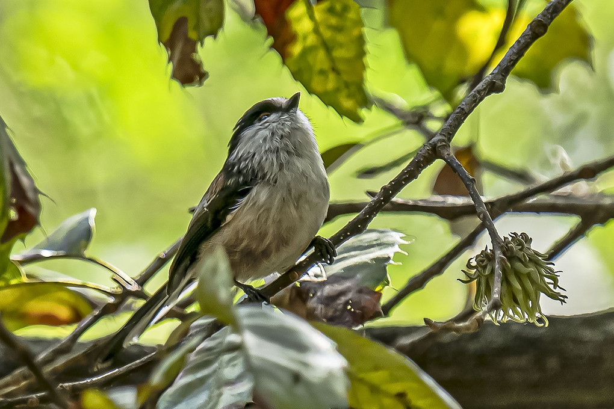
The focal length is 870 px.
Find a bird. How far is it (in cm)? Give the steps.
Location: (251, 210)
Opposite edges: (103, 359), (312, 127)
Size in the image = sqrt((312 - 103)**2 + (359 - 127)**2) = 312 px
Physical size ~ 12.8 cm
Distance = focal length * physical size / size in the image = 870 * 12.8 / 312 = 35.7 cm
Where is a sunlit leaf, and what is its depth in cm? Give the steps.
Location: (346, 281)
Opposite edges: (300, 316), (405, 241)
Size in the image = sqrt((405 - 300)**2 + (316 - 241)**2) = 129 px
Physical size ~ 4.7 cm
Distance = focal length * physical size / size in the image = 870 * 4.7 / 129 = 31.7 cm
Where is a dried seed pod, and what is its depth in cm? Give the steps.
Location: (515, 280)
Opposite edges: (469, 259), (563, 302)
Size in the image = sqrt((563 - 469)**2 + (302 - 259)**2) = 103 px
Physical size ~ 3.2 cm
Distance = focal length * physical size / size in the image = 870 * 3.2 / 103 = 27.0 cm
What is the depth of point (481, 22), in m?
0.347
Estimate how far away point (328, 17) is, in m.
0.304
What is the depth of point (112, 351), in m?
0.351
